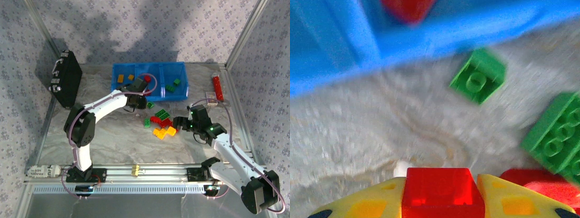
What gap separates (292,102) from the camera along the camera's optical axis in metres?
0.164

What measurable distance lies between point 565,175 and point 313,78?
0.198 meters

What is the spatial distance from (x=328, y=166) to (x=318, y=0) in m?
0.133

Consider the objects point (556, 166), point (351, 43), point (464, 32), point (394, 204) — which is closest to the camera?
point (394, 204)

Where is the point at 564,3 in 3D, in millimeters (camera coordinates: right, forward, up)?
(80, 125, 65)

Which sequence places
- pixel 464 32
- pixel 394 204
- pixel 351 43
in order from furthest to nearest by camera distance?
pixel 464 32, pixel 351 43, pixel 394 204

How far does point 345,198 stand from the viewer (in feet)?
0.231

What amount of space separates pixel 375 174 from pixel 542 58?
7.09 inches

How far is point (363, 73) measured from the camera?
0.169m

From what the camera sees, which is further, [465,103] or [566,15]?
[465,103]

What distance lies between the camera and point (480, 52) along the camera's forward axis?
0.516 feet

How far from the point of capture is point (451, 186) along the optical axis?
82 millimetres

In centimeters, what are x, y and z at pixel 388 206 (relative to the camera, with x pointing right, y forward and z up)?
(-1.5, 6.5, -3.1)

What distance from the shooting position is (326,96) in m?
0.166

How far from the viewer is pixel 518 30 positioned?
0.142 meters

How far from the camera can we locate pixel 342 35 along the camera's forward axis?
0.310 feet

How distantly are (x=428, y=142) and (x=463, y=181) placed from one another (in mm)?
95

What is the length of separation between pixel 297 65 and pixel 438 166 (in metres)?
0.127

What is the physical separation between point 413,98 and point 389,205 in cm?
11.6

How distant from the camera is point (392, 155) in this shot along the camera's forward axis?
175 mm

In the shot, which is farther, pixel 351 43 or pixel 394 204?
pixel 351 43

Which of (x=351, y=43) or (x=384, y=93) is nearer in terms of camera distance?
(x=351, y=43)

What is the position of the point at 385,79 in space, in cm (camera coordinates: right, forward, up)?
(-4.1, 17.1, 2.5)
